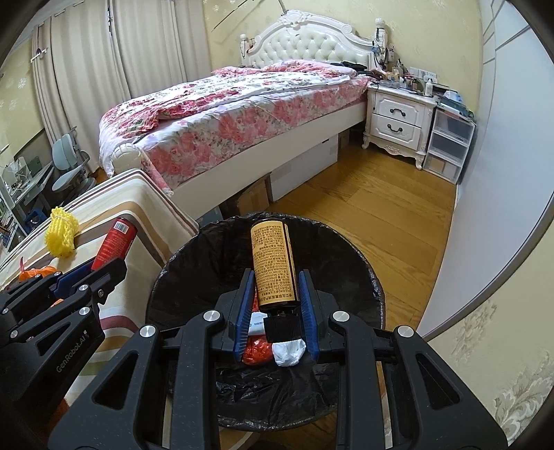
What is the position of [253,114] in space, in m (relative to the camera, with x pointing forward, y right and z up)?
(0.754, -0.095, 0.426)

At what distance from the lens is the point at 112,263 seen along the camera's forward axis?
0.113 meters

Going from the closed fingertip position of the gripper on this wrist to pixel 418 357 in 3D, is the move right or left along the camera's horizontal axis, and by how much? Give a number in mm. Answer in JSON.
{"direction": "right", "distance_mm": 48}

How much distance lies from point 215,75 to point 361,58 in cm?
153.5

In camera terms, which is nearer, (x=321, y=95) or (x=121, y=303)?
(x=121, y=303)

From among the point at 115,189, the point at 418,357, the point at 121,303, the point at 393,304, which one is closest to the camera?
the point at 418,357

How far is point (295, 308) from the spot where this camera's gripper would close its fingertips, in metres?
0.026

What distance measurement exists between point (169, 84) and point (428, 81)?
295.2cm

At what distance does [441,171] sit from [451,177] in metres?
0.091

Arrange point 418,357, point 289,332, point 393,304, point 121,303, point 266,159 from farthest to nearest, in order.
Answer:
1. point 266,159
2. point 393,304
3. point 121,303
4. point 289,332
5. point 418,357

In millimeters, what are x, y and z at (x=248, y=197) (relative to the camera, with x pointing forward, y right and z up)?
(1004, -140, 126)

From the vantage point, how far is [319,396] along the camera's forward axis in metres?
0.147

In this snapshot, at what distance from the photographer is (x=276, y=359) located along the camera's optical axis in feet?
0.781

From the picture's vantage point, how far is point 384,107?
4.116ft

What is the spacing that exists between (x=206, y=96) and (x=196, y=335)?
90.4cm

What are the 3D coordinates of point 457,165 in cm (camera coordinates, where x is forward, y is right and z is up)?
(110.3, 131.3, 42.4)

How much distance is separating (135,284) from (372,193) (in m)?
1.261

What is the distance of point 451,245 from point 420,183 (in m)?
0.651

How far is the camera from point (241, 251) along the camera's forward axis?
319 mm

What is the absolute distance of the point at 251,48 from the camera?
79.96 inches

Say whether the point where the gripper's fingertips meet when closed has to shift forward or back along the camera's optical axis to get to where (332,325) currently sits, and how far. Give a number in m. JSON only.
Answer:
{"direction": "back", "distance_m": 0.055}

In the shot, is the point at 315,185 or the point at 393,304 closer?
the point at 393,304

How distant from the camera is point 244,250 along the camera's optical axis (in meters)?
0.320

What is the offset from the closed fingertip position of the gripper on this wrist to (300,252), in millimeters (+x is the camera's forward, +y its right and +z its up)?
(179, 32, -6)

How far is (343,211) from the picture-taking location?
1108 millimetres

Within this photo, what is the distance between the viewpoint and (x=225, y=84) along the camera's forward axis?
1017 mm

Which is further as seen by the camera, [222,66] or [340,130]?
[222,66]
